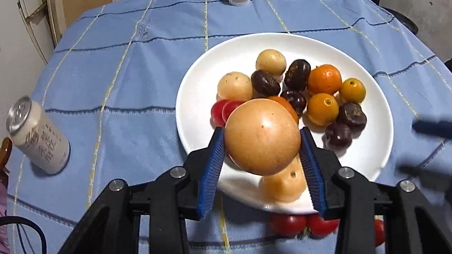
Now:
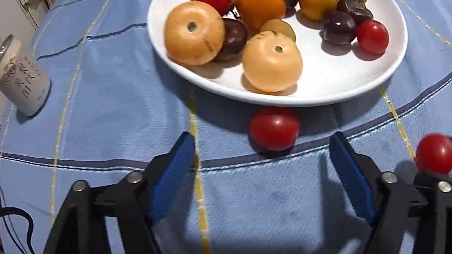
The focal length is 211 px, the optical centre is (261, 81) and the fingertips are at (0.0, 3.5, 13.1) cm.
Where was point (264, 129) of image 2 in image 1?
[280, 224]
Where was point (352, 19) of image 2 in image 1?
[349, 128]
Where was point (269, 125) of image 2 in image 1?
[284, 222]
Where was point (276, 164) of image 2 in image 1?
[286, 243]
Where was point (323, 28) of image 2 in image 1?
[326, 136]
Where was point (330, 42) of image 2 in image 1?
[331, 149]
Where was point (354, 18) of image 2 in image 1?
[351, 127]
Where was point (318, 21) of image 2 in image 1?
[321, 126]
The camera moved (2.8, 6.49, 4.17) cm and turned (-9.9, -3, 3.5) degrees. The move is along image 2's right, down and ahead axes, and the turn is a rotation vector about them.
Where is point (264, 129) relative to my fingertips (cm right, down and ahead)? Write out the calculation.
In image 1: (280, 224)
Lens distortion: too large to triangulate
Depth by eye: about 12.4 cm
Right of the camera = (x - centre x) * depth / focal length = (264 - 261) * 12.4 / 211 = 0.2 cm
Down from the camera = (y - centre y) * depth / focal length = (129 - 81) * 12.4 / 211 = 2.8 cm
From the fingertips = (right, down, depth) - fingertips = (0.2, 2.8, 12.4) - (0.0, 3.5, 13.1) = (0.2, -0.7, -0.7) cm
Between the fingers? yes
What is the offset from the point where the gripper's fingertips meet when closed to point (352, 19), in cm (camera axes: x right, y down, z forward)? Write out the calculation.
In image 1: (349, 128)
Lens distortion: too large to triangulate
Depth by eye: about 16.7 cm
Right of the camera: about 7.9 cm
Down from the camera: about -5.4 cm
From the fingertips = (right, down, depth) - fingertips = (7.9, -5.4, 16.7) - (0.0, 3.5, 13.1) = (7.9, -8.9, 3.6) cm
Between the fingers? no
